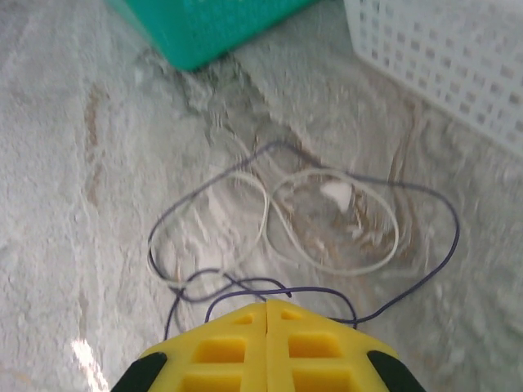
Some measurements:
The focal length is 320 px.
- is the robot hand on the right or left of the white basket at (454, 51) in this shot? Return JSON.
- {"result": "left"}
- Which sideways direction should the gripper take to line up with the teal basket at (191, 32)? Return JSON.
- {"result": "left"}
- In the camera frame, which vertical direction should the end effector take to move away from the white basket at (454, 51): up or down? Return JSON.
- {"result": "down"}
